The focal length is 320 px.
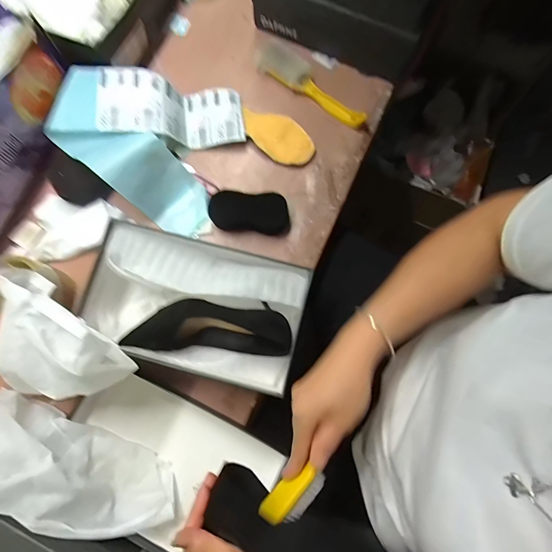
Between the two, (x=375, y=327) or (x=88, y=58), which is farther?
(x=88, y=58)

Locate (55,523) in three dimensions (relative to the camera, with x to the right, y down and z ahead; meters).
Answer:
(-0.268, 0.301, 0.392)

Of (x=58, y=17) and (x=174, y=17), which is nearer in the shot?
(x=58, y=17)

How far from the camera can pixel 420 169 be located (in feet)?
3.358

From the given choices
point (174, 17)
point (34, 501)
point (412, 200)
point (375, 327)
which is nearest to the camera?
point (375, 327)

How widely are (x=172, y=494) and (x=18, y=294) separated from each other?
0.331 metres

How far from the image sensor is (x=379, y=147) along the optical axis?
0.949 meters

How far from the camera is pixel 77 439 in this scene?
441 mm

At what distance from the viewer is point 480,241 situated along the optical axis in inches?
12.31

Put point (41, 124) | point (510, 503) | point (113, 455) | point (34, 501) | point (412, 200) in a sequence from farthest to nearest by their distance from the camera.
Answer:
1. point (412, 200)
2. point (41, 124)
3. point (113, 455)
4. point (34, 501)
5. point (510, 503)

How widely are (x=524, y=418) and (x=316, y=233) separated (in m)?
0.383

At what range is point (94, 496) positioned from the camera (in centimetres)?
42.5

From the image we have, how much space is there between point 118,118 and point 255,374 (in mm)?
448

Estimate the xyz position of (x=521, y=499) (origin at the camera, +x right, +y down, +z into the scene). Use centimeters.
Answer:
(15.3, 13.9, 20.1)

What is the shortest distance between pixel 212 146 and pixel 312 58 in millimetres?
253

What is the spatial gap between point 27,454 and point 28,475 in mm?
29

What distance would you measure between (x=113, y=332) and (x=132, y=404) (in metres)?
0.113

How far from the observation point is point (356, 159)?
0.562 m

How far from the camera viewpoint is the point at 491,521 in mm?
208

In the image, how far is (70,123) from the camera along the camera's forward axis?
0.502 m

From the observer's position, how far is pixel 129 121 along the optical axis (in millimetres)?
506

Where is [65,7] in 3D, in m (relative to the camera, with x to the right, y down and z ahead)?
(-0.338, -0.430, 0.517)

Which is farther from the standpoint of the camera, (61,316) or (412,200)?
(412,200)
